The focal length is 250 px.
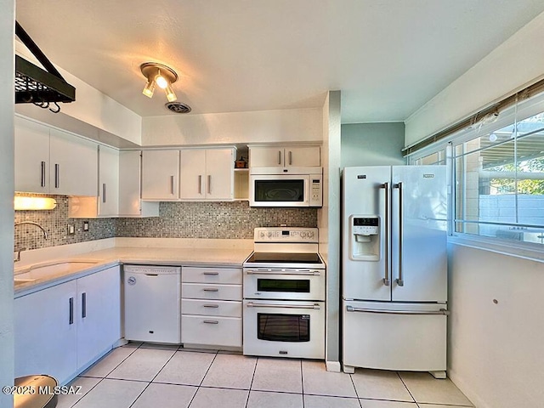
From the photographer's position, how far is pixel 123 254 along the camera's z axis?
2.63 m

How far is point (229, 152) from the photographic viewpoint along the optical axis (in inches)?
107

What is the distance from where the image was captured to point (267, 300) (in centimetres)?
228

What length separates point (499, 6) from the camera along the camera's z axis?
1233 mm

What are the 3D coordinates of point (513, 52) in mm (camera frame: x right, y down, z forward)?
(1428, -896, 1455)

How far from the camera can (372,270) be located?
208cm

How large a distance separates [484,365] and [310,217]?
187 cm

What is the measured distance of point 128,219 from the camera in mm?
3168

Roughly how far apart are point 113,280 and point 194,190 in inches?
46.0

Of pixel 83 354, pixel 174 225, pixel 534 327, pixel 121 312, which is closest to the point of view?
pixel 534 327

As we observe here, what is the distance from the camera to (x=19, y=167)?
1.80 metres

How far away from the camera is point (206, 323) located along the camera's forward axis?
236 centimetres

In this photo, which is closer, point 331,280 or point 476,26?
point 476,26

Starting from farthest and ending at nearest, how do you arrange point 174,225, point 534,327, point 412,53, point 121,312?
1. point 174,225
2. point 121,312
3. point 412,53
4. point 534,327

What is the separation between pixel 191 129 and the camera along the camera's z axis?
8.79 feet

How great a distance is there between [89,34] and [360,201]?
2.17 m

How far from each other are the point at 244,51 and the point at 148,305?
7.85 ft

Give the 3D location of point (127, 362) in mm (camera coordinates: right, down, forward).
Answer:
(-1297, 1419, 2205)

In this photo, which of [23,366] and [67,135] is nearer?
[23,366]

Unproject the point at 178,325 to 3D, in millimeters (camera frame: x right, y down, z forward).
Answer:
(-910, 1173, 2387)

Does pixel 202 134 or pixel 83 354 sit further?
pixel 202 134

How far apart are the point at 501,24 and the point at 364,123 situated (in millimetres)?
1609

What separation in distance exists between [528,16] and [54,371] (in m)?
3.65
